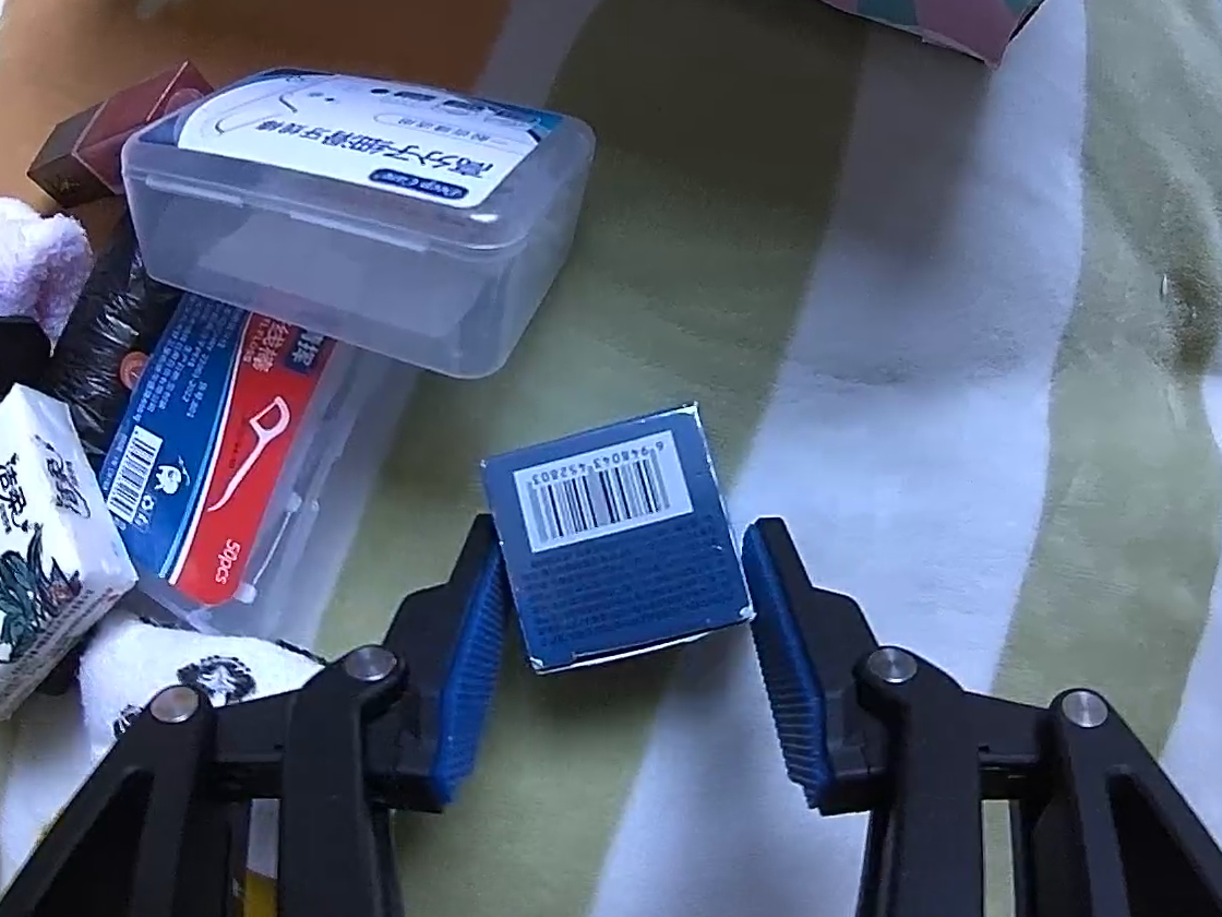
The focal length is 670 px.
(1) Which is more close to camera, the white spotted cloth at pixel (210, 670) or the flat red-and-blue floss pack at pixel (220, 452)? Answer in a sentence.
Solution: Checking the white spotted cloth at pixel (210, 670) against the flat red-and-blue floss pack at pixel (220, 452), the one with less depth is the white spotted cloth.
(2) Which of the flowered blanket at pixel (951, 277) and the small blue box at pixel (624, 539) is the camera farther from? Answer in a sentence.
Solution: When the flowered blanket at pixel (951, 277) and the small blue box at pixel (624, 539) are compared by camera distance, the farther is the flowered blanket.
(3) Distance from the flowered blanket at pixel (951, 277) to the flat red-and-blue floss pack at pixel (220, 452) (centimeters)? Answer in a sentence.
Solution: The segment joining the flat red-and-blue floss pack at pixel (220, 452) and the flowered blanket at pixel (951, 277) has a length of 16.2 centimeters.
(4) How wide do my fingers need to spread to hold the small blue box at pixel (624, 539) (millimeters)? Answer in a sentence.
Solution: The real width of the small blue box at pixel (624, 539) is roughly 36 millimeters.
